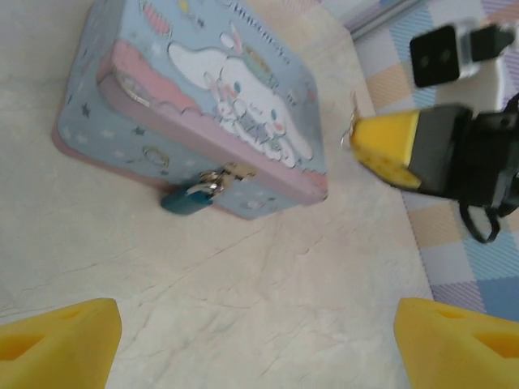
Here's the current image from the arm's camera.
The gripper's remaining advance to be level with the pale blue cartoon tin located at (203, 106) is 9.8 cm.
Looking down the gripper's axis, the fingertips are behind the tiny teal padlock located at (188, 200) by 11.4 cm.
Centering the tool tip on the tiny teal padlock located at (188, 200) calls for a sideways translation of 4.3 cm left.
With respect to the fingers, the pale blue cartoon tin located at (203, 106) is located on the left.
From the hand camera's perspective, the pale blue cartoon tin located at (203, 106) is offset from the gripper centerline by 4.2 cm up.
